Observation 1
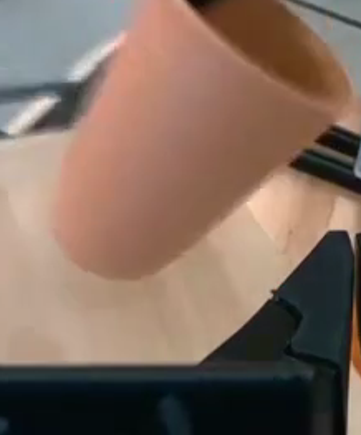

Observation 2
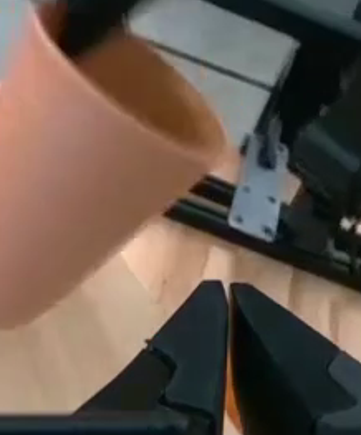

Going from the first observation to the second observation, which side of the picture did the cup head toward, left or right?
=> Left
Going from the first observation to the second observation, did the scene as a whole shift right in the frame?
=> No
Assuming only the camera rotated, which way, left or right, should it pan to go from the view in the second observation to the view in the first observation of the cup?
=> Left
